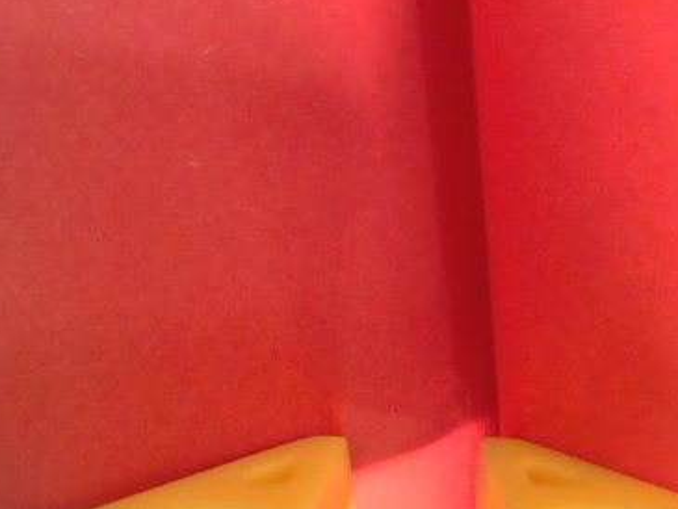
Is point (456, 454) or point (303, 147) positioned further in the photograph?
point (456, 454)

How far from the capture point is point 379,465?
89 millimetres

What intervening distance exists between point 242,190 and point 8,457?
0.034m

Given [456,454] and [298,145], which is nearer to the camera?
[298,145]

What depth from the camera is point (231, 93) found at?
2.66 inches

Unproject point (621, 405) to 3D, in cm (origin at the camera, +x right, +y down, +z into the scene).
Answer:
(3.0, 1.6, 7.6)

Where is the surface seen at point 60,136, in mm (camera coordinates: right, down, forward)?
(-24, -10, 65)

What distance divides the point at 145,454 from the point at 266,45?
4.3 centimetres

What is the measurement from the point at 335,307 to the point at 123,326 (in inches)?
0.84

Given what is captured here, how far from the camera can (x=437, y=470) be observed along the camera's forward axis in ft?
0.304

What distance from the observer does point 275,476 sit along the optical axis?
0.081 meters

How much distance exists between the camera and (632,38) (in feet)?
0.205

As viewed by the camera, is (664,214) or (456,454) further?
(456,454)

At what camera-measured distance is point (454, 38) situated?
0.245 feet

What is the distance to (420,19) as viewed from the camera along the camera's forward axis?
7.2 centimetres

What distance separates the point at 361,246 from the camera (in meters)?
0.078

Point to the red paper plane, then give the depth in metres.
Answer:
(177,123), 0.067 metres
